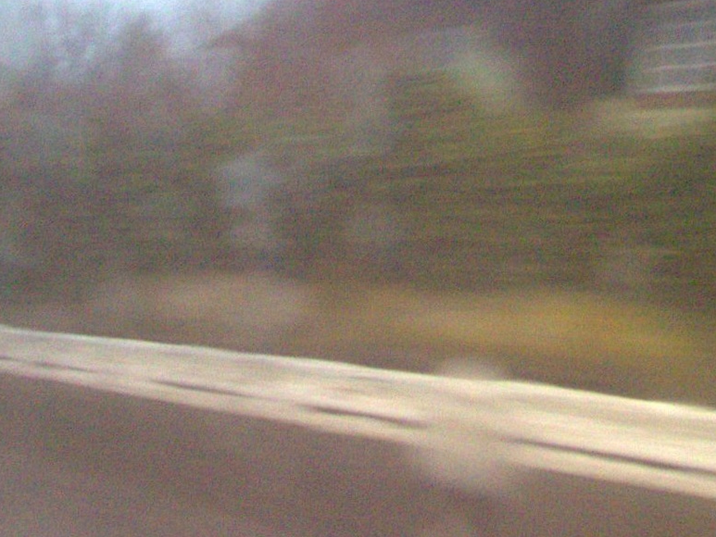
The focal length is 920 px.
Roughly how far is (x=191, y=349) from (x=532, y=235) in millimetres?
3805

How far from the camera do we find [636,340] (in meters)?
6.69

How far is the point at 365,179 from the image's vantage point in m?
8.02

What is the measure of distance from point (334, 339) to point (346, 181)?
1.39 metres

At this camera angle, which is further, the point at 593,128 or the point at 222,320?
the point at 222,320

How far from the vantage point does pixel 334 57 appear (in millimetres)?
9310

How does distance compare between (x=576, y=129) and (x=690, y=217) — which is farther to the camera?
(x=576, y=129)

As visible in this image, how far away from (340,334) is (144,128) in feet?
10.5

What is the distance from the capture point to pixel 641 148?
6.58m

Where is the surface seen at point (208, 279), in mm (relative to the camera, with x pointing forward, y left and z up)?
(9388, 1531, -105)

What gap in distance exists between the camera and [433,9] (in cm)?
1055

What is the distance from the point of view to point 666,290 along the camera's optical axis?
6525mm

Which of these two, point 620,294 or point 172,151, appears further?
point 172,151

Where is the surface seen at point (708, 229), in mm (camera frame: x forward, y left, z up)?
(6278, -2324, 262)

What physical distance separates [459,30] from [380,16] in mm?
3268

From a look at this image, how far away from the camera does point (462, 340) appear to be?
7.60 metres

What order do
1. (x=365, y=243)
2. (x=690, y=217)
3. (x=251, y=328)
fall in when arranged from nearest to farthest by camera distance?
1. (x=690, y=217)
2. (x=365, y=243)
3. (x=251, y=328)

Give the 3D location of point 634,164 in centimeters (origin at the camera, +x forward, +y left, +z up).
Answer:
(659, -195, 72)

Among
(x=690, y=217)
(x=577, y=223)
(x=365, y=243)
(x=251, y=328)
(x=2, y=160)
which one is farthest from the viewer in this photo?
(x=2, y=160)

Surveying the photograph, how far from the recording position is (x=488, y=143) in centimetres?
722

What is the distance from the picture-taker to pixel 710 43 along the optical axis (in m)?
10.0

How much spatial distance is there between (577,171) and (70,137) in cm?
593

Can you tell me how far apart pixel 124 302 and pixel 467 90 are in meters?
4.72
